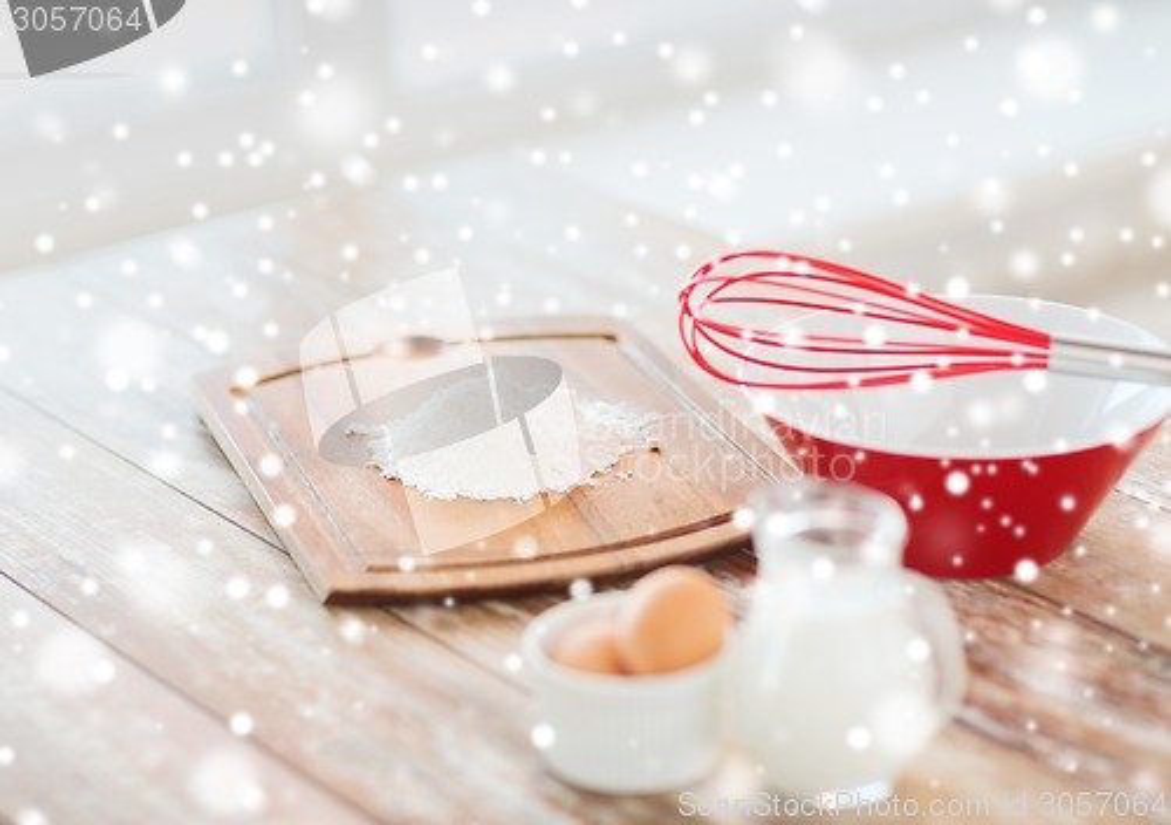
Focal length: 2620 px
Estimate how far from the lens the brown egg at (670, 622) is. 993 millimeters.
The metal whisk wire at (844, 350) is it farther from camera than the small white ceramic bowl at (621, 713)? Yes.
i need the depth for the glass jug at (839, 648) 968 millimeters.
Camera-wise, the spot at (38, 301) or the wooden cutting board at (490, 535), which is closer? The wooden cutting board at (490, 535).
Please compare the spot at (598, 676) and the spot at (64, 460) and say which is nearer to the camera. The spot at (598, 676).
